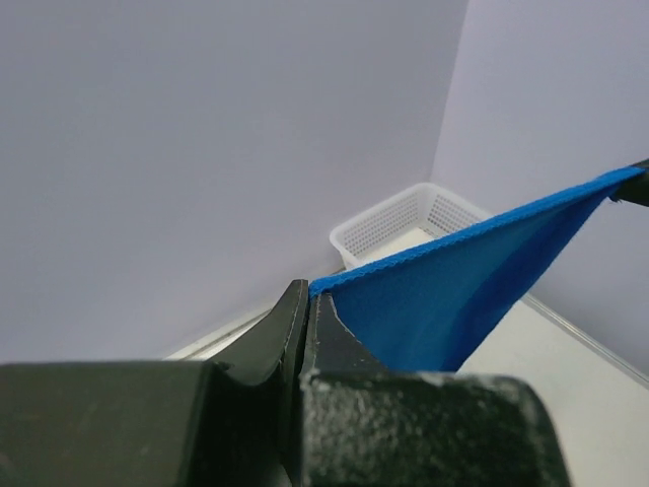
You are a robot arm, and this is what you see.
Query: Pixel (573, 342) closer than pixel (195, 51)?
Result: nope
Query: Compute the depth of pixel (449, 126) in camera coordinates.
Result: That's 923 mm.
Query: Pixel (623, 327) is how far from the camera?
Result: 780 mm from the camera.
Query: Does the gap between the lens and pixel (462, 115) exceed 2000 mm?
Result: nope
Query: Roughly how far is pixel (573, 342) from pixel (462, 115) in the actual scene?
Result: That's roughly 532 mm.
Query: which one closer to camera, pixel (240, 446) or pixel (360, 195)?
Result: Pixel (240, 446) is closest.
